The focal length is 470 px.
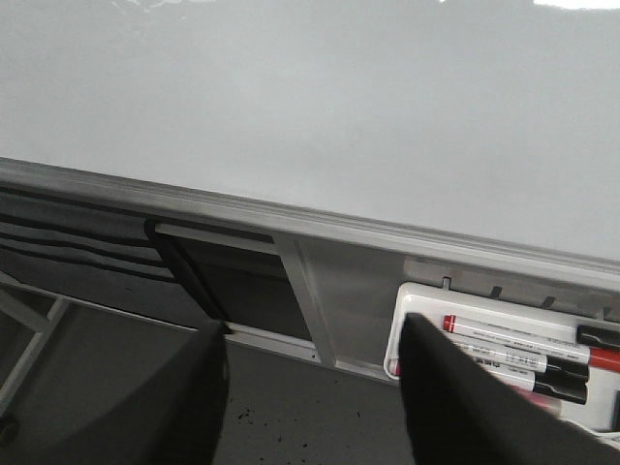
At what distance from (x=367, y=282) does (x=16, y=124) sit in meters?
0.312

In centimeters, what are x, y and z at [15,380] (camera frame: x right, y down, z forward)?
(-68.4, 36.2, 109.7)

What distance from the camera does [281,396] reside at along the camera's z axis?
1061 millimetres

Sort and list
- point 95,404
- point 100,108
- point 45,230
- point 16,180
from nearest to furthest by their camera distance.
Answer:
point 100,108, point 16,180, point 45,230, point 95,404

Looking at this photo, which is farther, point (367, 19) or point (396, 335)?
point (396, 335)

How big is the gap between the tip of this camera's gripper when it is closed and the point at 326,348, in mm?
517

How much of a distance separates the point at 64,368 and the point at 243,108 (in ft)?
3.692

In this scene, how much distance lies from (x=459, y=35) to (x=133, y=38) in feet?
0.644

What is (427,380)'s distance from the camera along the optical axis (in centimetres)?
9.3

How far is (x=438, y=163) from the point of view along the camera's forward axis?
0.267 m

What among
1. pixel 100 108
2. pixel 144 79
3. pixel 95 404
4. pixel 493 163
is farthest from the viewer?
pixel 95 404

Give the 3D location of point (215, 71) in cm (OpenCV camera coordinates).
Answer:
(-6.0, -9.1, 28.8)

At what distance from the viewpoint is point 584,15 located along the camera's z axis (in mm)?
215

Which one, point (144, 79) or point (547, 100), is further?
point (144, 79)

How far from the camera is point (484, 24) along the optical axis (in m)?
0.229

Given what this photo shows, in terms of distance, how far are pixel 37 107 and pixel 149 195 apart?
104 mm

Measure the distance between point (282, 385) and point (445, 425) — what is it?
1.049 m

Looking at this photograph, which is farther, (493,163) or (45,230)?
(45,230)

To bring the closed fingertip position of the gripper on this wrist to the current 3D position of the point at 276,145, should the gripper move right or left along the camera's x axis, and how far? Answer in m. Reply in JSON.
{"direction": "left", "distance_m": 0.024}

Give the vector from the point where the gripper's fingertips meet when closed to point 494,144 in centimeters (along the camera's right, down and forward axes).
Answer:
(9.5, -7.3, 13.6)

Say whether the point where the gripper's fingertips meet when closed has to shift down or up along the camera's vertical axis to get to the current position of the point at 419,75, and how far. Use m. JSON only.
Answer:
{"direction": "up", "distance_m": 0.109}

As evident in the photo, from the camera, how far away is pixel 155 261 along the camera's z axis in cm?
51.6

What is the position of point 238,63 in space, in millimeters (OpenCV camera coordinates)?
(-44, -94, 281)

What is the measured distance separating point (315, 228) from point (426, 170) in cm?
8.0

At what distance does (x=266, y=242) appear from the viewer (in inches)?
16.89

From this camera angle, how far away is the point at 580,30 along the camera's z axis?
21.8 cm

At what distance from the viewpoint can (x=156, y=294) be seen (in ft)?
2.009
